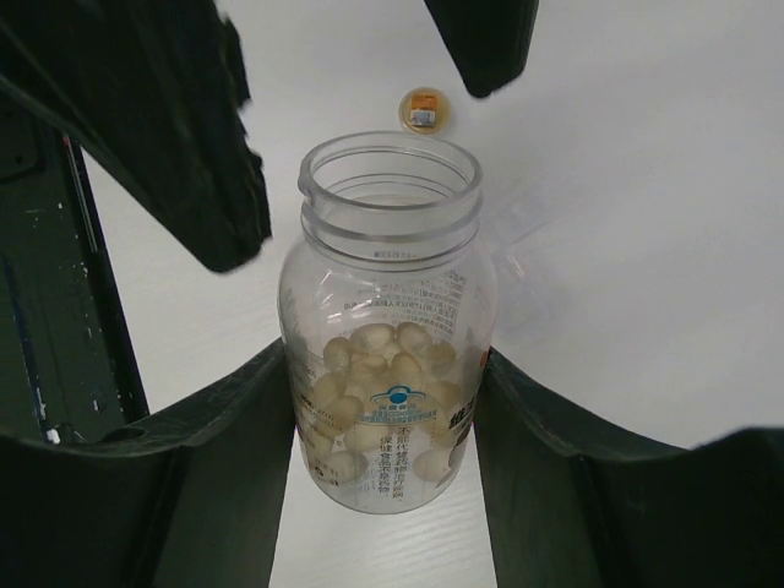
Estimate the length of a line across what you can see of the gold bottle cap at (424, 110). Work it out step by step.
Real size ≈ 3.8 cm
Edge pixels: (399, 110), (450, 110)
Size in the image = 450 - 399 = 51 px
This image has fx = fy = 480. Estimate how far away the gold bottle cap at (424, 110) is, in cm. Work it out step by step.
Distance from the camera = focal length × real size / size in the image = 480 × 3.8 / 51 = 35.8 cm
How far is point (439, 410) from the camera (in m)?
0.108
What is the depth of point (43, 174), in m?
0.377
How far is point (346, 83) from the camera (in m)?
0.377
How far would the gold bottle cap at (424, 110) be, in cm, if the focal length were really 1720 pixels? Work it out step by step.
Distance from the camera = focal length × real size / size in the image = 1720 × 3.8 / 51 = 128.2 cm
